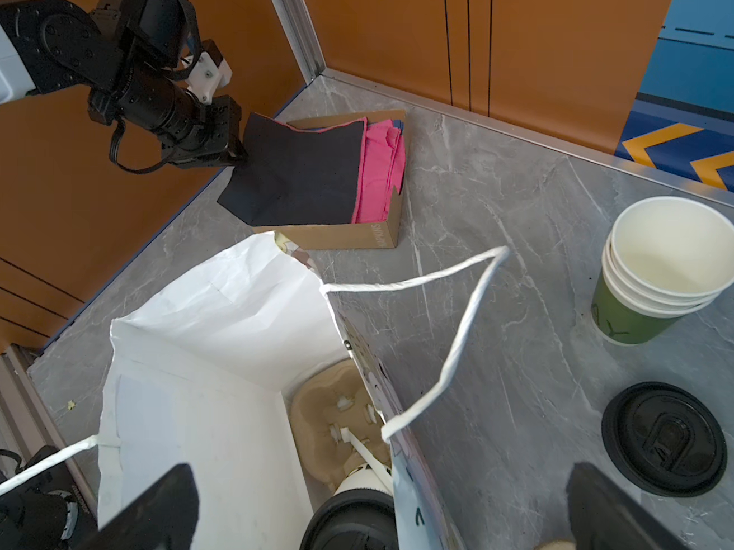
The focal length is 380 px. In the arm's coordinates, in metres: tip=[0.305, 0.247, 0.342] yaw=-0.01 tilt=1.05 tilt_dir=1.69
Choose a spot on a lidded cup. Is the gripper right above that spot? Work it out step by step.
Lidded cup: at (350, 546)
Spot straight below the gripper: (422, 501)
Offset right in the image ≈ -0.060 m
Offset up in the image ≈ -0.018 m
Image right, in the arm's axes = (cos(yaw), sin(yaw)) = (cos(-0.01), sin(-0.01)) = (1.000, -0.010)
Image up, in the arm's axes = (-sin(yaw), cos(yaw)) = (0.010, 1.000)
Move = offset right · image right + offset up · image up = -0.060 · (1.000, -0.010) + (-0.018) · (0.010, 1.000) = (-0.060, -0.017) m
New position = tip + move = (0.305, 0.247) + (-0.060, -0.017) = (0.245, 0.230) m
Length of the move = √((-0.060)² + (-0.017)²) = 0.062 m
Lined up (within 0.02 m)? 0.062 ≥ 0.02, so no
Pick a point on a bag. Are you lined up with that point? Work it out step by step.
Bag: at (229, 314)
Spot straight below the gripper: (422, 501)
Offset right in the image ≈ -0.137 m
Offset up in the image ≈ 0.110 m
Image right, in the arm's axes = (cos(yaw), sin(yaw)) = (cos(-0.01), sin(-0.01)) = (1.000, -0.010)
Image up, in the arm's axes = (-sin(yaw), cos(yaw)) = (0.010, 1.000)
Move = offset right · image right + offset up · image up = -0.137 · (1.000, -0.010) + 0.110 · (0.010, 1.000) = (-0.136, 0.111) m
New position = tip + move = (0.305, 0.247) + (-0.136, 0.111) = (0.169, 0.358) m
Length of the move = √((-0.136)² + 0.111²) = 0.176 m
Lined up (within 0.02 m)? 0.176 ≥ 0.02, so no
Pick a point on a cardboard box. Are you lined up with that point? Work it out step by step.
Cardboard box: at (338, 235)
Spot straight below the gripper: (422, 501)
Offset right in the image ≈ -0.130 m
Offset up in the image ≈ 0.309 m
Image right, in the arm's axes = (cos(yaw), sin(yaw)) = (cos(-0.01), sin(-0.01)) = (1.000, -0.010)
Image up, in the arm's axes = (-sin(yaw), cos(yaw)) = (0.010, 1.000)
Move = offset right · image right + offset up · image up = -0.130 · (1.000, -0.010) + 0.309 · (0.010, 1.000) = (-0.127, 0.310) m
New position = tip + move = (0.305, 0.247) + (-0.127, 0.310) = (0.178, 0.557) m
Length of the move = √((-0.127)² + 0.310²) = 0.335 m
Lined up (within 0.02 m)? 0.335 ≥ 0.02, so no
